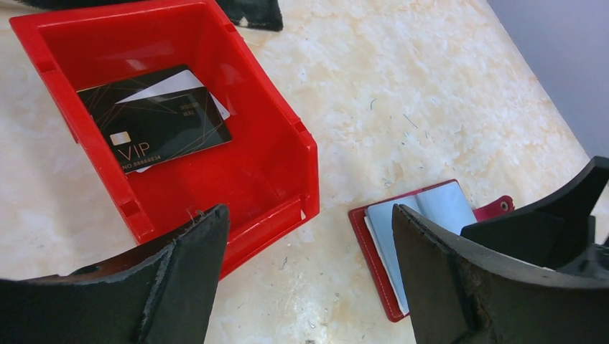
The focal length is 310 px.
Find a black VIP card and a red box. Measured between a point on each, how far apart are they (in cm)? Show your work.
Black VIP card: pixel (153, 110), depth ≈ 23.2 cm
Red box: pixel (95, 46), depth ≈ 19.8 cm
Offset across the image ≈ 4.1 cm
Depth offset = 23.2 − 19.8 = 3.4 cm
Total distance = √(offset across the image² + depth offset²) = √(4.1² + 3.4²) = 5.3 cm
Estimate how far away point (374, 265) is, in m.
0.277
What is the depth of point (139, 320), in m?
0.073
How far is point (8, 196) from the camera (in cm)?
19.6
